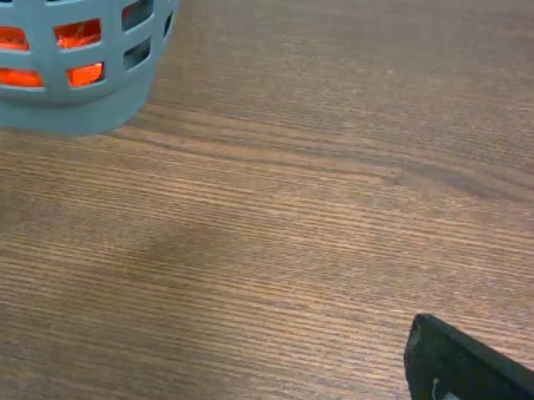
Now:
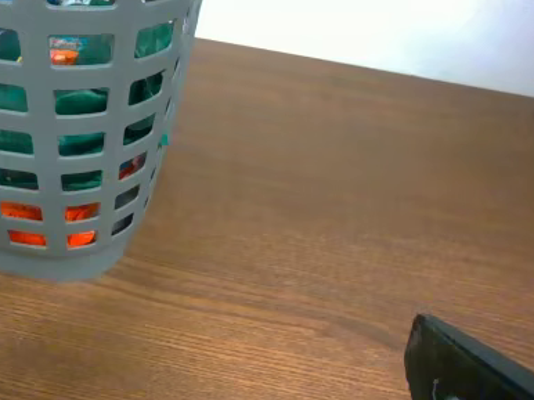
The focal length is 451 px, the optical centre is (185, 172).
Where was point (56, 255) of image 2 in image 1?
[59, 100]
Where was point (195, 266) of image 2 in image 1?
[234, 110]
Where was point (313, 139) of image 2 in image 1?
out of view
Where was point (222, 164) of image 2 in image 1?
out of view
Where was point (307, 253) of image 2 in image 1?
[372, 90]
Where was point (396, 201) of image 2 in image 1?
[487, 22]
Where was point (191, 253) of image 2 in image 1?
[228, 96]
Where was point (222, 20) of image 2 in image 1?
out of view
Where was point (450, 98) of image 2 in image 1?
out of view
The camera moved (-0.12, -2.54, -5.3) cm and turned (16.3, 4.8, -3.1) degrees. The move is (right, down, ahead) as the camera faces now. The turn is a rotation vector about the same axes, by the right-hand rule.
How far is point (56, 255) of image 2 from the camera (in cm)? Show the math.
Same point in image 1: (59, 100)
Lens distortion: small
Corrected for the turn = (59, 100) rotated by (-16.3, -4.8, 3.1) degrees = (19, 221)
Disparity in x = 19 − 56 = -37 px
Pixels from centre = 19 − 185 = -166 px
Depth = (focal length × move right − pixels from centre × move ahead) ÷ disparity = (451 × (-0.12) − (-166) × (-5.3)) ÷ (-37) = (-54.12 − 879.8) ÷ (-37) = -933.92 ÷ (-37) = 25.2 cm
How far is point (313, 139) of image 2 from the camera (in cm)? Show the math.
Same point in image 1: out of view, so can't triangulate
Depth ≈ 44.3 cm
